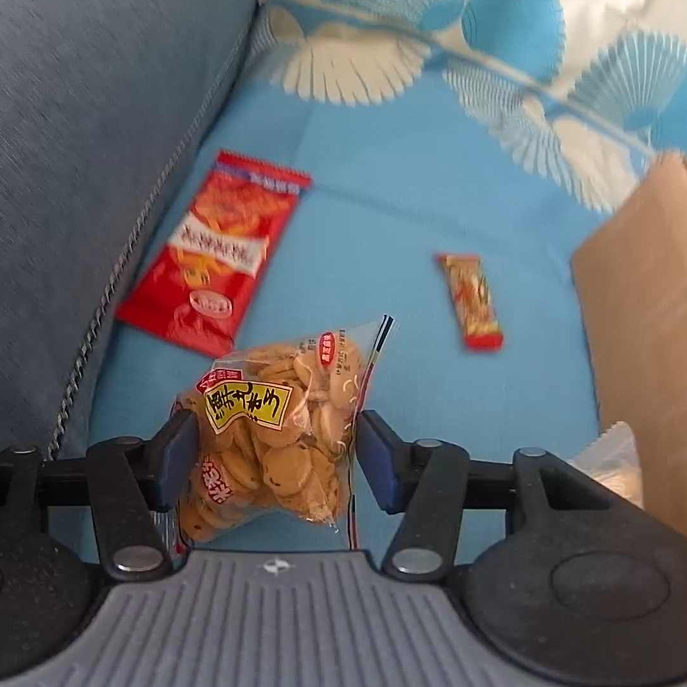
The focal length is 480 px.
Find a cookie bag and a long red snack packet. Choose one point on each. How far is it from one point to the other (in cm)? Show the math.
Cookie bag: pixel (278, 408), depth ~ 13.5 cm
Long red snack packet: pixel (193, 298), depth ~ 24.1 cm
Gap in the image plane ~ 5.5 cm
Depth gap = 24.1 - 13.5 = 10.6 cm
Total distance = sqrt(gap in the image plane**2 + depth gap**2) = sqrt(5.5**2 + 10.6**2) = 11.9 cm
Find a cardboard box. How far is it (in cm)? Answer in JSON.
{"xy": [682, 269], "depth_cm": 20.0}
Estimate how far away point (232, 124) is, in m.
0.34
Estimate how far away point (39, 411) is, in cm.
14.2
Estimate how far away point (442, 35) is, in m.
0.40
